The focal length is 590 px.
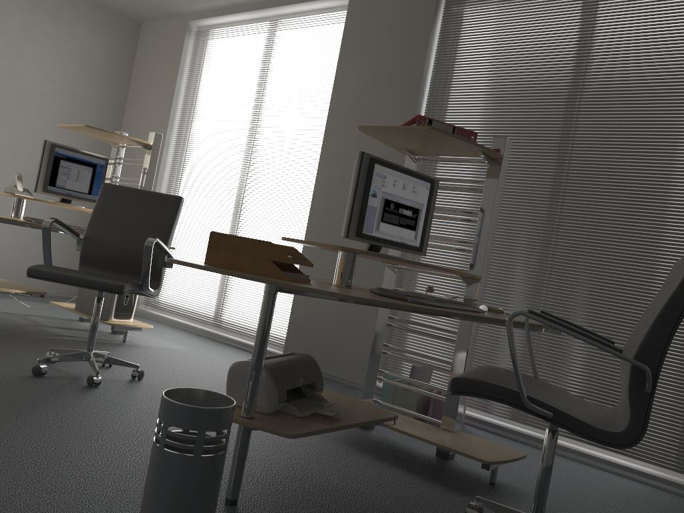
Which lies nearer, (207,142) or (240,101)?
(240,101)

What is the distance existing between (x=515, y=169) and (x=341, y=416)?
7.42 feet

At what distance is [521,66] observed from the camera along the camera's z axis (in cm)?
382

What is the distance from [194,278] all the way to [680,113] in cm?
400

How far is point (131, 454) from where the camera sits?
215cm

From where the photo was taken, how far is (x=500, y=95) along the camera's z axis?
3883mm

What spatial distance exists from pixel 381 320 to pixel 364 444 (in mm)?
641

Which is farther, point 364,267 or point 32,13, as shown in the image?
point 32,13

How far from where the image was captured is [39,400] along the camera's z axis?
2.57 m

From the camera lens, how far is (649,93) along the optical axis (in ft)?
11.0

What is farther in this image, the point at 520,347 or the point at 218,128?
the point at 218,128

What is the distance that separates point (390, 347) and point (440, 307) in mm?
1050

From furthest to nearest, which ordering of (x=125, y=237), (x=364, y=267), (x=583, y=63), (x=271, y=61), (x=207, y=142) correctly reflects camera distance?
(x=207, y=142), (x=271, y=61), (x=364, y=267), (x=583, y=63), (x=125, y=237)

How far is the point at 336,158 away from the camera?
14.9 ft

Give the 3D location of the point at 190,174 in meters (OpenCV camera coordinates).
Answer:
(-1.49, -0.81, 5.83)

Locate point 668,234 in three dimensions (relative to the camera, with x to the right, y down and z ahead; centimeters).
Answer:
(177, -12, 321)

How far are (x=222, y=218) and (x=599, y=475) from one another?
375cm

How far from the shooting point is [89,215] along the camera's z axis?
6.16 m

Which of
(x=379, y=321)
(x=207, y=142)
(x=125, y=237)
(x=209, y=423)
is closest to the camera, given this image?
(x=209, y=423)

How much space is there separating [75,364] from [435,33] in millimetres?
3209

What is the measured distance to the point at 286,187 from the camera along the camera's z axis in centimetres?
506

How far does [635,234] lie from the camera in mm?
3301

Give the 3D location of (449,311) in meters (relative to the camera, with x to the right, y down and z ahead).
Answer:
(0.35, 0.18, 1.95)
